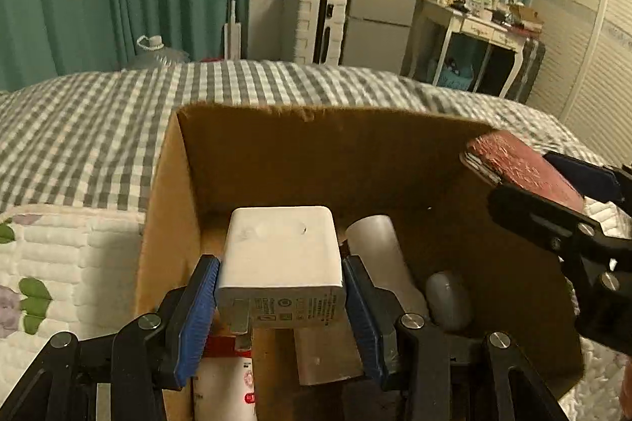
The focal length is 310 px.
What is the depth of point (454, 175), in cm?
22.7
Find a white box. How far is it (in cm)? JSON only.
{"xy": [281, 265], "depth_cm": 11.0}
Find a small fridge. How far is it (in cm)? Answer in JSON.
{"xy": [381, 0], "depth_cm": 141.3}
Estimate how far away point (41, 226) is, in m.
0.196
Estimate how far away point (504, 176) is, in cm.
10.6
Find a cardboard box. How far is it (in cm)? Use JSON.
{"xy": [359, 163], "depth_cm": 20.9}
